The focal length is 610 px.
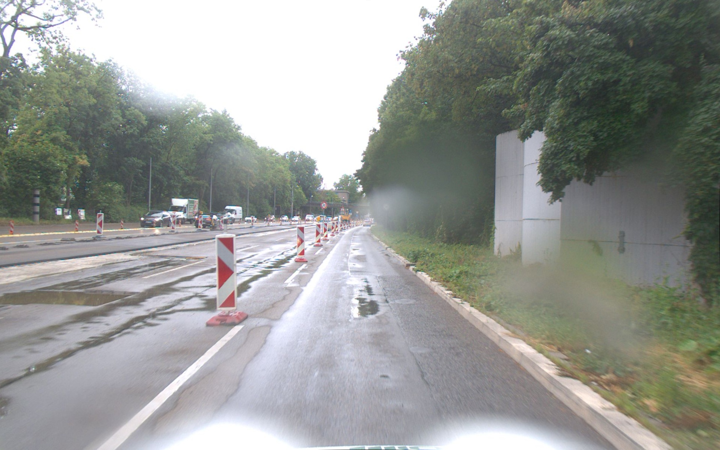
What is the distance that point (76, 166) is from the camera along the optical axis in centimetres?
5051

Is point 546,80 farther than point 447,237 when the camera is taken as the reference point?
No

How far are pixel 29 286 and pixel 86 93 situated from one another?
39.6 metres

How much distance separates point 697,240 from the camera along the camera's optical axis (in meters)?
10.4

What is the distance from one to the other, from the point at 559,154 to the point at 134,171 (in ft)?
189

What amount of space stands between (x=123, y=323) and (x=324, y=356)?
3.49m

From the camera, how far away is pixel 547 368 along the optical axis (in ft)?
19.7

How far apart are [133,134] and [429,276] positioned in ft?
185

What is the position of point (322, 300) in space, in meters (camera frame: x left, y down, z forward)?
(0.85, 1.49, 11.95)

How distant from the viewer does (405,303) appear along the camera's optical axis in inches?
459

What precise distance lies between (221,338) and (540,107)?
779 cm

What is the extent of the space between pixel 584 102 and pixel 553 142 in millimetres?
907

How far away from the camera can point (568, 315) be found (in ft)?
28.8

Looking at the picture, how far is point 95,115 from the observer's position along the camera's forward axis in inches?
2156

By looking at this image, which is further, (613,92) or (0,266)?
(0,266)

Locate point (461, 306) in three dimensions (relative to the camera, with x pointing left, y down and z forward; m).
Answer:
(-1.68, 1.43, 10.62)

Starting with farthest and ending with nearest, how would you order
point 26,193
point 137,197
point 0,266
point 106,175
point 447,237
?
point 137,197
point 106,175
point 26,193
point 447,237
point 0,266

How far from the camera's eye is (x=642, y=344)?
695 cm

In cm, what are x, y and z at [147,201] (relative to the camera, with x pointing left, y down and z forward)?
(2715, -233, 7541)

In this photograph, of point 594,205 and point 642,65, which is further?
point 594,205

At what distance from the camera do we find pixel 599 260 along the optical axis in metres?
14.4

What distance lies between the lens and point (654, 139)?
35.9 feet

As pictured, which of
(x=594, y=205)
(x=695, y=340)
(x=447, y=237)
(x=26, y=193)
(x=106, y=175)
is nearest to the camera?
(x=695, y=340)
